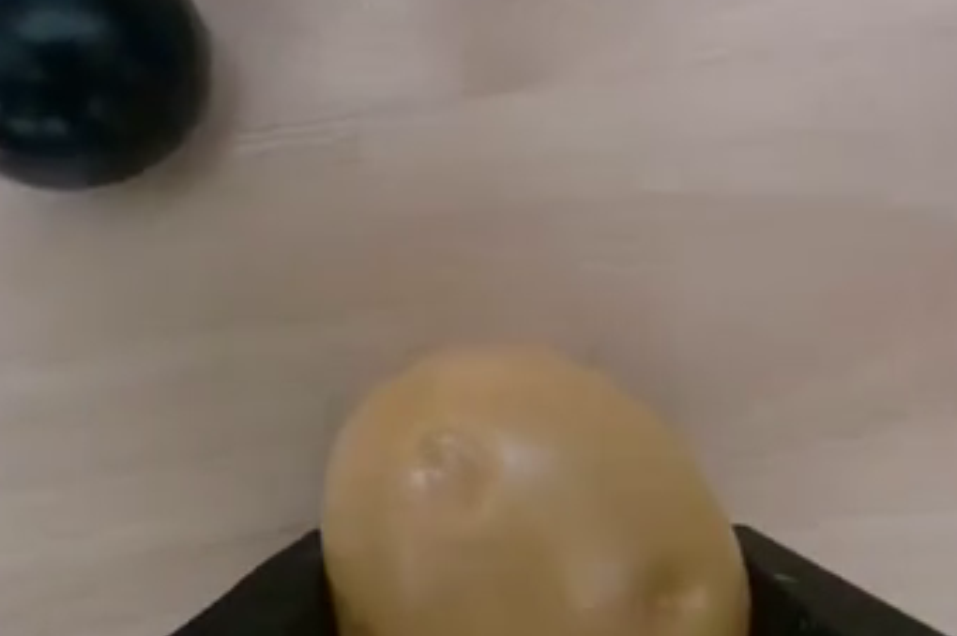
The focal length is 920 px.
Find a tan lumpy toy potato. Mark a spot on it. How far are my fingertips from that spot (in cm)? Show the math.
Where the fingertips would meet: at (506, 563), depth ≈ 11.0 cm
Tan lumpy toy potato: at (536, 567), depth ≈ 7.4 cm
Forward = object depth - fingertip depth = 7.4 - 11.0 = -3.6 cm
Right of the fingertips ≈ -0.1 cm
Down from the fingertips ≈ -0.6 cm
Total distance = sqrt(forward^2 + right^2 + down^2) = sqrt((-3.6)^2 + (-0.1)^2 + (-0.6)^2) = 3.7 cm
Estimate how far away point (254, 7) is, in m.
0.092
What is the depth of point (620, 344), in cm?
10.1
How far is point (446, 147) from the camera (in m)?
0.096
